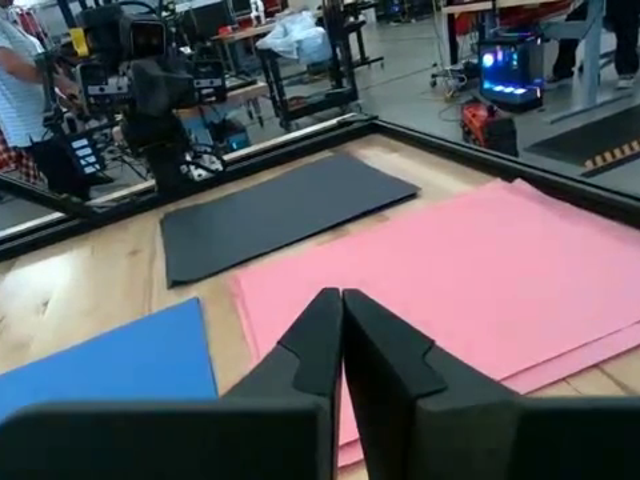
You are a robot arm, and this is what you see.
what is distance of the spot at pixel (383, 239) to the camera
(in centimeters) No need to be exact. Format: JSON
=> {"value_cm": 45}
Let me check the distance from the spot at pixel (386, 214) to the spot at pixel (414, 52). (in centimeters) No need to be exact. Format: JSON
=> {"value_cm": 504}
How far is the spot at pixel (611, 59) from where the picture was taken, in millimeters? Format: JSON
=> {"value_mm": 3340}
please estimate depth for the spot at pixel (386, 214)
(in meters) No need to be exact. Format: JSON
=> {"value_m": 0.50}
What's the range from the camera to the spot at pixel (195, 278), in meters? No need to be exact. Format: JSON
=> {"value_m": 0.46}
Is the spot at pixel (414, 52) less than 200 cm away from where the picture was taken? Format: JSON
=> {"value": false}
